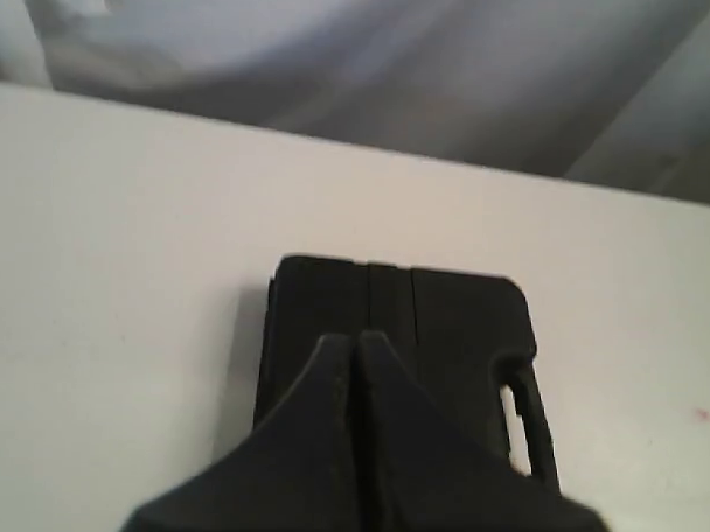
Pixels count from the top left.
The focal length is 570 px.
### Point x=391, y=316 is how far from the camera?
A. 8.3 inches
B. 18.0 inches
B

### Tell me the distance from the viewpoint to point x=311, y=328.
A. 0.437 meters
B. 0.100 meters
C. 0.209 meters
A

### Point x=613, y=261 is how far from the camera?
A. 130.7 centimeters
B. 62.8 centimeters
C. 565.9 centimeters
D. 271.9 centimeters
B

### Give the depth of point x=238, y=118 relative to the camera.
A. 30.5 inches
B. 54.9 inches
A

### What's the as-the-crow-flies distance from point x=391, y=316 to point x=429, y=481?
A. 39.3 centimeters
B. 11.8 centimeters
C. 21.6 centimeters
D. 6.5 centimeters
A

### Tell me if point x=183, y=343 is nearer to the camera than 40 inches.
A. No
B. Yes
B

